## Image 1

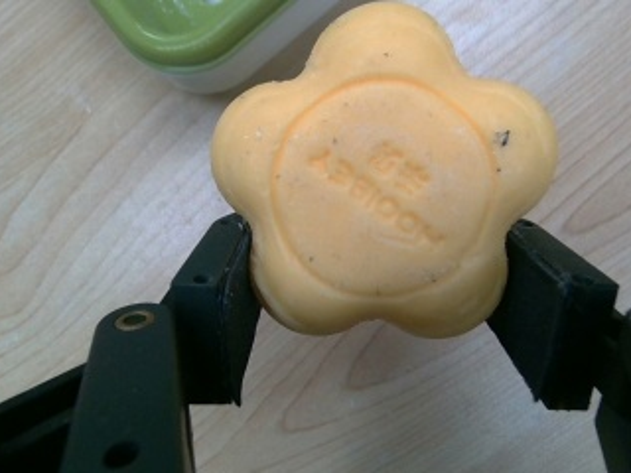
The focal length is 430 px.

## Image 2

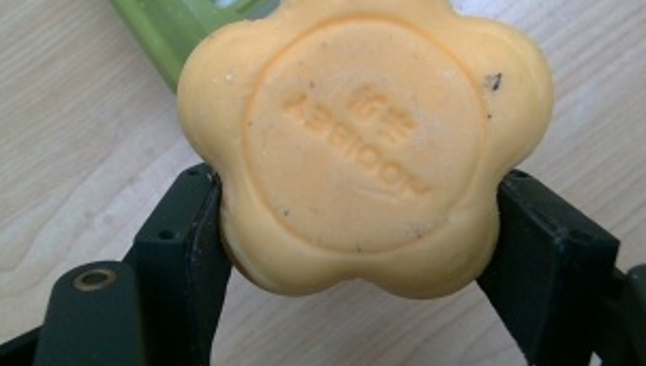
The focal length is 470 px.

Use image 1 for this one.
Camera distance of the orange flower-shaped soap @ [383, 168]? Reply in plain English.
About 6.6 cm.
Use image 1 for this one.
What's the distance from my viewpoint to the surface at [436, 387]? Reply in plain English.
Close to 14.4 cm.
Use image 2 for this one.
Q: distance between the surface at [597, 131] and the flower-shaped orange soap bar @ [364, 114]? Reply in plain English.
About 12.6 cm apart.
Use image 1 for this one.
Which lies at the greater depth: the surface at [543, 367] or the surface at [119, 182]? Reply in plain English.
The surface at [119, 182].
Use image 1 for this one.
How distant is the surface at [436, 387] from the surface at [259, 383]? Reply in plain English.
About 6.2 cm.
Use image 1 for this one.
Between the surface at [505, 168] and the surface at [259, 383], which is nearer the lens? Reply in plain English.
I'd say the surface at [505, 168].
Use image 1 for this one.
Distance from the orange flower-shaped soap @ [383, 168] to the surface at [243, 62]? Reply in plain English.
It comes to 8.1 cm.
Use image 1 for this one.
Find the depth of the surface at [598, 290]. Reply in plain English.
Roughly 6.6 cm from the viewpoint.
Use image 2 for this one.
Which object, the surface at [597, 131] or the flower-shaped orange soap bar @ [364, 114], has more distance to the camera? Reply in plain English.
Looks like the surface at [597, 131].
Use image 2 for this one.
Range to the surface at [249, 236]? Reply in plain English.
I'd say 7.2 cm.
